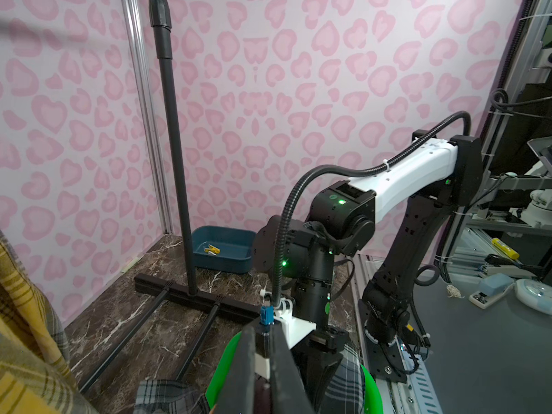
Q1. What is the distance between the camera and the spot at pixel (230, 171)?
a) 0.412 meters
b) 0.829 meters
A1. b

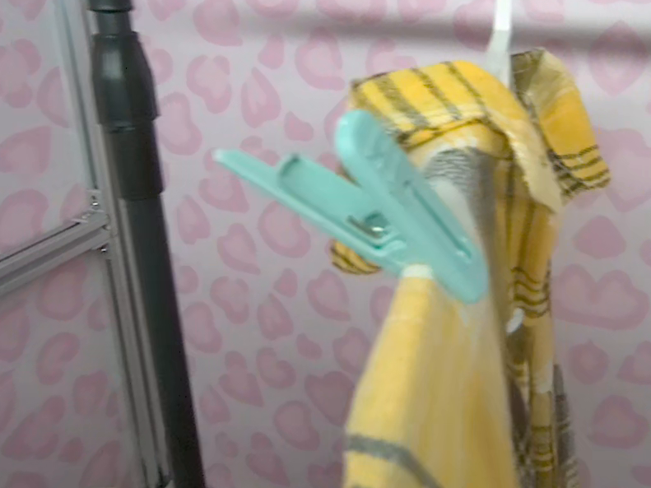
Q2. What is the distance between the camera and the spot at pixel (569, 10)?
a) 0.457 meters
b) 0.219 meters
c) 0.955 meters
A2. a

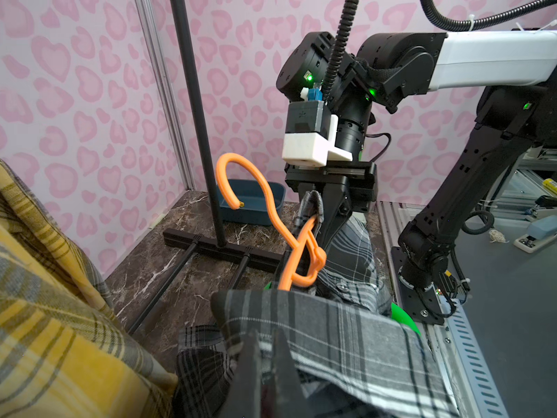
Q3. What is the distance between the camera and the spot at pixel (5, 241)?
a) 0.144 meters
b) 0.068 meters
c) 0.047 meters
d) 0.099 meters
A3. a

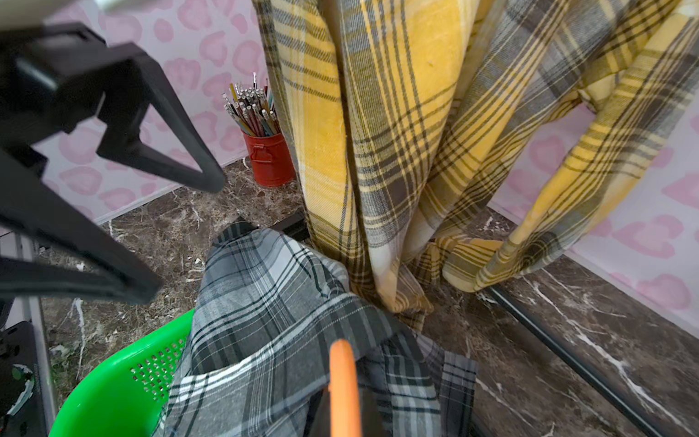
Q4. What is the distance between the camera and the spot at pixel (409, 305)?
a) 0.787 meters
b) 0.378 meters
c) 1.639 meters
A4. b

